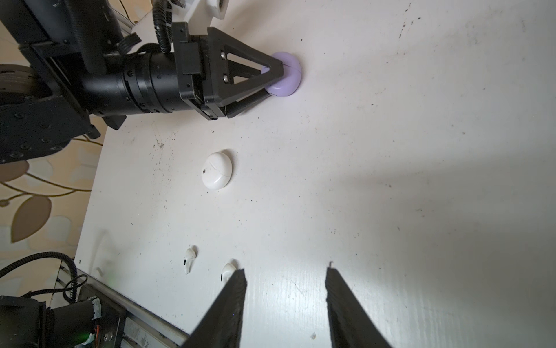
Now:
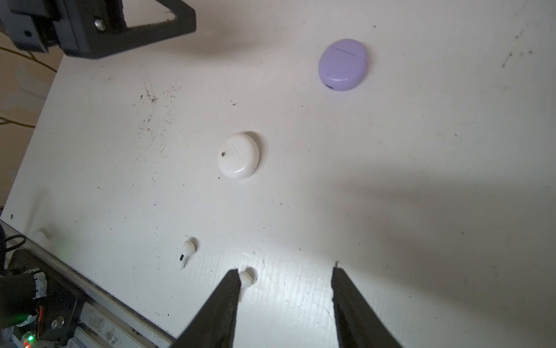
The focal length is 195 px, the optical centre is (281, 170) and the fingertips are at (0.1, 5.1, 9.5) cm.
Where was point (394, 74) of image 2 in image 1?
[322, 70]
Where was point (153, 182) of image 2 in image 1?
[165, 209]
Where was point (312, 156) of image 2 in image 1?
[269, 155]
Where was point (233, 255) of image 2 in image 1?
[222, 252]
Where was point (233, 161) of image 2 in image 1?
[211, 174]
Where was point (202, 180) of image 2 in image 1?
[196, 197]
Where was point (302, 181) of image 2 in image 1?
[264, 178]
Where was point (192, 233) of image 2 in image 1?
[193, 242]
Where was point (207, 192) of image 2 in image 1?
[200, 205]
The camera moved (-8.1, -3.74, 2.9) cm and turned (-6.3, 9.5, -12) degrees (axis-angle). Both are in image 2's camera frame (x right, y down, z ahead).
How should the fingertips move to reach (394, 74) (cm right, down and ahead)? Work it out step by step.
In image 1: (322, 70)
Lens distortion: small
Without the rotation = (322, 70) rotated by (6.3, -9.5, 12) degrees = (313, 53)
Shift in x = 313 - 394 = -81 px
Pixels from centre = 313 - 281 = 32 px
Depth = (focal length * move right - pixels from centre * move ahead) / shift = (195 * (-8.1) - 32 * 2.9) / (-81) = (-1579.5 - 92.8) / (-81) = -1672.3 / (-81) = 20.6 cm
Right of the camera ~ 11.9 cm
Down from the camera ~ -9.5 cm
Offset = (right, down, depth) - fingertips = (11.9, -9.5, 20.6) - (0.1, 5.1, 9.5) = (11.8, -14.6, 11.1) cm
Would the fingertips close on that exact spot? no
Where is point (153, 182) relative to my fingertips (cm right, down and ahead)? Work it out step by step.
In image 1: (165, 209)
Lens distortion: small
Without the rotation = (165, 209) rotated by (6.3, -9.5, 12) degrees = (113, 159)
Shift in x = 113 - 153 = -40 px
Pixels from centre = 113 - 281 = -168 px
Depth = (focal length * move right - pixels from centre * move ahead) / shift = (195 * (-8.1) - (-168) * 2.9) / (-40) = (-1579.5 - (-487.2)) / (-40) = -1092.3 / (-40) = 27.3 cm
Right of the camera ~ -18.1 cm
Down from the camera ~ 1.6 cm
Offset = (right, down, depth) - fingertips = (-18.1, 1.6, 27.3) - (0.1, 5.1, 9.5) = (-18.2, -3.5, 17.8) cm
Would the fingertips close on that exact spot? no
